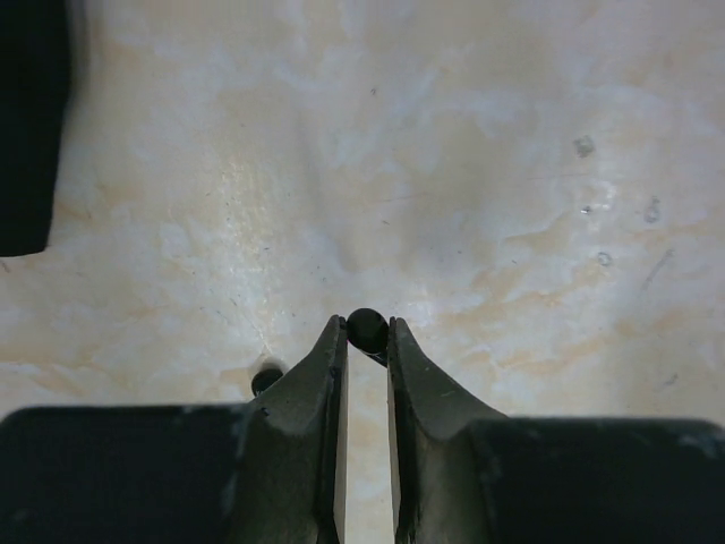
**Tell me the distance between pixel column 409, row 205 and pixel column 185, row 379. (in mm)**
approx. 144 millimetres

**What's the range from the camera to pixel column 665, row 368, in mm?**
approx. 195 millimetres

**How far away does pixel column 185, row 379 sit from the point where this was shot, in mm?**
approx. 225 millimetres

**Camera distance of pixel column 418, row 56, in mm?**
approx. 162 millimetres

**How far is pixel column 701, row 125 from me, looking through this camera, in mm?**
approx. 160 millimetres

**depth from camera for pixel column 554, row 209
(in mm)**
approx. 176 millimetres

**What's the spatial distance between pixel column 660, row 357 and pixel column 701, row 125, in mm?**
approx. 97 millimetres

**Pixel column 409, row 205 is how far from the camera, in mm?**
approx. 182 millimetres

